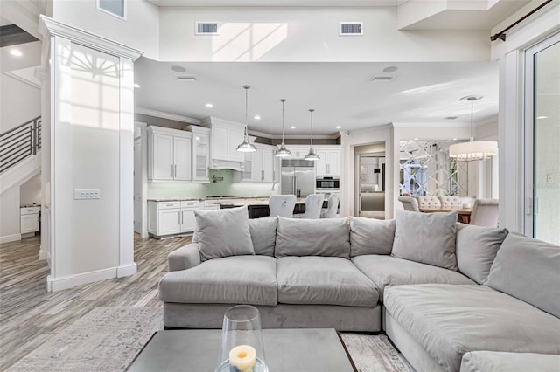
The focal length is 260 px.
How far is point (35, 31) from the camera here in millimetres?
3457

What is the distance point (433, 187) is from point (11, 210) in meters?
9.72

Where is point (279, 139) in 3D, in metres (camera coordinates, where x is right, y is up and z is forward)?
(-0.01, 1.47, 8.20)

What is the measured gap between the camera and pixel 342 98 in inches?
191

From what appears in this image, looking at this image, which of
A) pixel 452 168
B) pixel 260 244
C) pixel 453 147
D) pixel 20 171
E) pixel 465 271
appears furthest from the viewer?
pixel 452 168

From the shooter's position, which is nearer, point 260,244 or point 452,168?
point 260,244

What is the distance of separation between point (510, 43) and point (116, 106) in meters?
4.74

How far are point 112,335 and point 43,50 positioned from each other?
3.97m

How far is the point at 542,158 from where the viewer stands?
2.77 metres

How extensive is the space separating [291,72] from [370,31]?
3.71 feet

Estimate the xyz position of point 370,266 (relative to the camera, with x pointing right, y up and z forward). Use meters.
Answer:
(0.78, -0.70, 2.24)

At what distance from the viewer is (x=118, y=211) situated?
3.20 meters

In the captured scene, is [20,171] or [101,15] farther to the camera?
[20,171]

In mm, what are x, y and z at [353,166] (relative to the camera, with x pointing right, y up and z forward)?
(2263, 603, 7973)

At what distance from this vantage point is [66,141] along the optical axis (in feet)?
9.30

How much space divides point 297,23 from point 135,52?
208 centimetres

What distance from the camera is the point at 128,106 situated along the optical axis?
326 cm

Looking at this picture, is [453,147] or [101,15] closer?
[101,15]

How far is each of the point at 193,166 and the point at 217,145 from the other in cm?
77

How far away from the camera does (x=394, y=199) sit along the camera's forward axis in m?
6.52

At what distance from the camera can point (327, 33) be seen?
3.41 meters

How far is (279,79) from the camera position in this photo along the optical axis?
4.00 metres

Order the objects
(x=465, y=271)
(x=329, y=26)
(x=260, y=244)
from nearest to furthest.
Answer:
(x=465, y=271) → (x=260, y=244) → (x=329, y=26)
